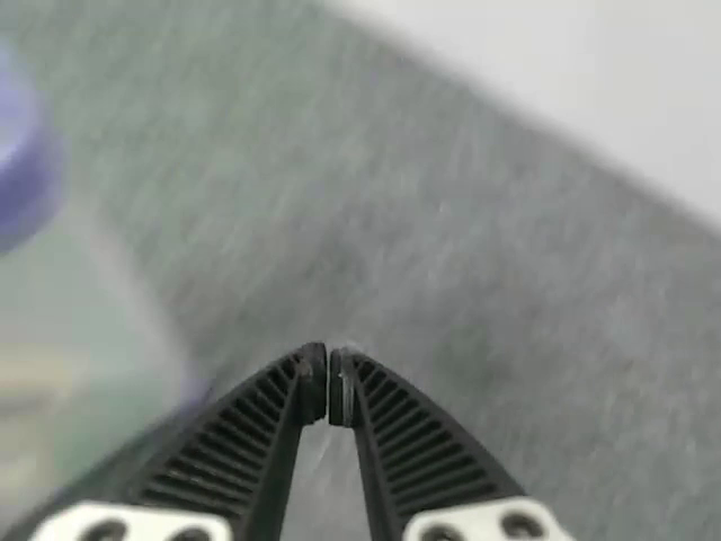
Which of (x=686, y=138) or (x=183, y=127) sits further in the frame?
(x=686, y=138)

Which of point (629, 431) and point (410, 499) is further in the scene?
point (629, 431)

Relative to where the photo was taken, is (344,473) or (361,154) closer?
(344,473)

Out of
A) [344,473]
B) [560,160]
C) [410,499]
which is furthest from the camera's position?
[560,160]

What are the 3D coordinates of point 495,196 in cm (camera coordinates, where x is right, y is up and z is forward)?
(8.8, 5.3, 36.0)

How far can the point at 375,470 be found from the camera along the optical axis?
9.0cm

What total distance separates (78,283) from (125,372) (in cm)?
5.3

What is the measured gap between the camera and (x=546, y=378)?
1.076 feet

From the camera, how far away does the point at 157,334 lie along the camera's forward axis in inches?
10.59

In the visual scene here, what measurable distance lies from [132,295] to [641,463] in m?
0.33

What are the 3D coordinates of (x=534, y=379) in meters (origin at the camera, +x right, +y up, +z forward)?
(0.105, -0.069, 0.325)

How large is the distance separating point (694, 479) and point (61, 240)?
16.29 inches

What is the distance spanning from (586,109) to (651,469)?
0.25 meters

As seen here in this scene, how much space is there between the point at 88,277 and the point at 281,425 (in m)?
0.21

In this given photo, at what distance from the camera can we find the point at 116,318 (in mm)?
265

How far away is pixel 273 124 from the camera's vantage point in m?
0.33

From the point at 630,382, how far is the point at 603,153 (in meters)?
0.18

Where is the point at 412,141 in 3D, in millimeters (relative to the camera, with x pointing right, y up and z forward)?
(29, 91, 354)

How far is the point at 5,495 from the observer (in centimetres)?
23.1

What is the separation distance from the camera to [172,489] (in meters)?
0.08

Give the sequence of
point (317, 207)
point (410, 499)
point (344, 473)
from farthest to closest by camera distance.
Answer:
1. point (317, 207)
2. point (344, 473)
3. point (410, 499)

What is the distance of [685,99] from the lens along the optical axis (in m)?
0.34

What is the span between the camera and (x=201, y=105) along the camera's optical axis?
315mm
